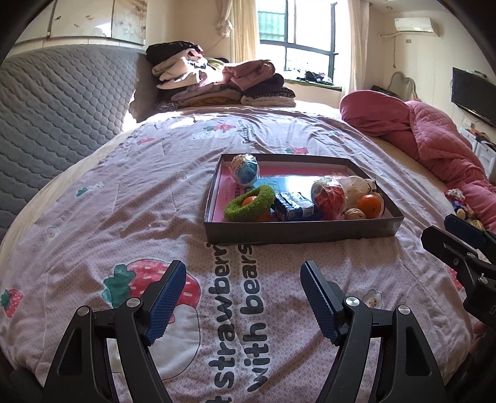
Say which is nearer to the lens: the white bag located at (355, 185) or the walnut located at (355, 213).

The walnut is nearer the lens.

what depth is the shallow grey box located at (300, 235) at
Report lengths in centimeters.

Approximately 23.0 cm.

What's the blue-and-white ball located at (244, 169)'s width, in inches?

Around 2.0 in, I'd say.

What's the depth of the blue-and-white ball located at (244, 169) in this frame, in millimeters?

Around 311 mm.

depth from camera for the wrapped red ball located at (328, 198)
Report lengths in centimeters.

Roughly 24.5 cm from the viewpoint.

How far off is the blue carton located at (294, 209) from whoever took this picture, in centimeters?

Around 24.0 cm.

